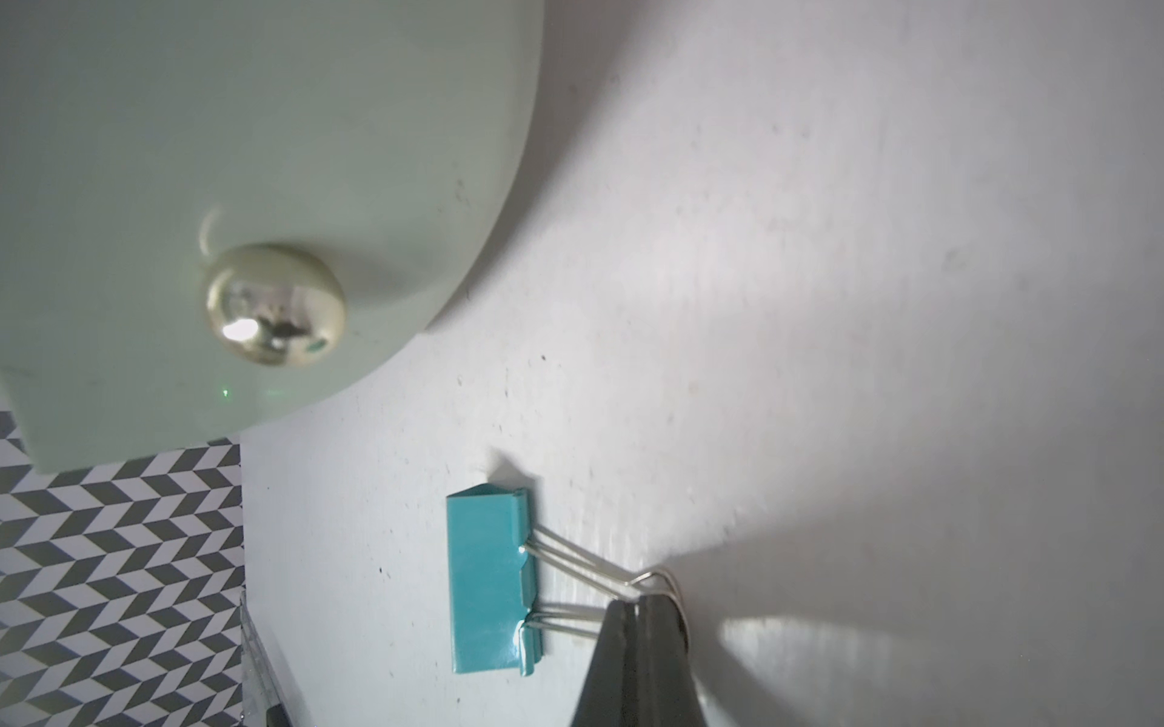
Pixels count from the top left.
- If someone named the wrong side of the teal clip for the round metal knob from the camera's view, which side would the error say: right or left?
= right
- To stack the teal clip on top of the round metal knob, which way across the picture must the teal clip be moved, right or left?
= left
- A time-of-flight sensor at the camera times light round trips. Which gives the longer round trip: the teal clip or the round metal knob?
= the teal clip
